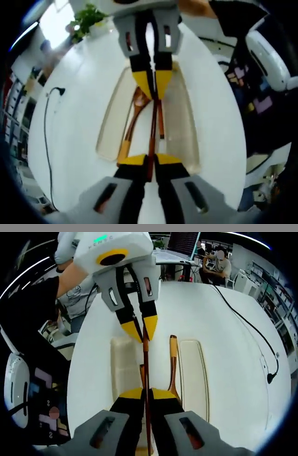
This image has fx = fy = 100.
I want to know how far the cream cutlery case located at <179, 126> is from the camera. (in cm) Digits only.
17.1
Camera distance of the orange handle located at <125, 142> in cm? Digits only.
16.3
Is the separation between the spot at pixel <105, 138> and the camera under 11 centimeters? Return a boolean.
False
For this image, determine the depth of the spot at pixel <99, 138>. (in cm) Digits only.
17.7
Distance between the spot at pixel <86, 59> and the orange handle located at <125, 142> please
(in cm) Digits only.
46.5
What depth does the camera see the spot at pixel <116, 158> at in cm? Digits only.
15.8
Which is further off, the spot at pixel <86, 59> or the spot at pixel <214, 112>?
spot at pixel <86, 59>
Which is nearer to us in this shot, the spot at pixel <125, 60> or the spot at pixel <195, 125>?
spot at pixel <195, 125>
